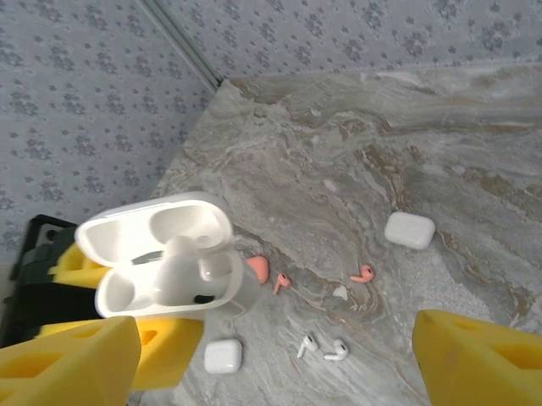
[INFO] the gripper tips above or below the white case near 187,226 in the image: below
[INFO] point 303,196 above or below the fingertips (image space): above
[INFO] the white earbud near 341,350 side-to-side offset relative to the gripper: right 8.2 cm
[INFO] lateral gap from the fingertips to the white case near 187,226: left 2.9 cm
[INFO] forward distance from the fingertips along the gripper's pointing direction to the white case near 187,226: 2.7 cm
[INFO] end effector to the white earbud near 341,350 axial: 21.2 cm
